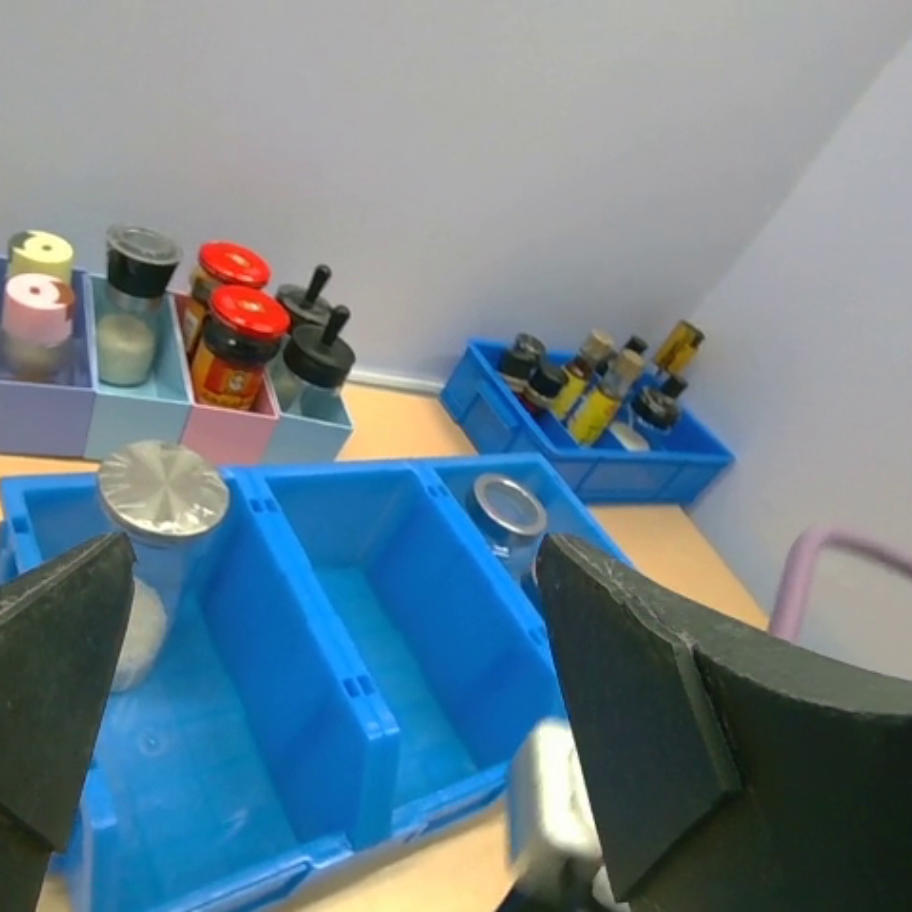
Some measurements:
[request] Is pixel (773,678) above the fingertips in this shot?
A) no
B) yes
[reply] A
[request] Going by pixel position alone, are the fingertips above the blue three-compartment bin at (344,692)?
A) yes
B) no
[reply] A
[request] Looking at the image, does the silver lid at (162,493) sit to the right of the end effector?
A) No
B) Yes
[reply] A
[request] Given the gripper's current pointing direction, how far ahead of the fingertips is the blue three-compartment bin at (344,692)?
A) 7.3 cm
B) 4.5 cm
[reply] A
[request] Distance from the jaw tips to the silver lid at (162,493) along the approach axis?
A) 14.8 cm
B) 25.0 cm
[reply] A
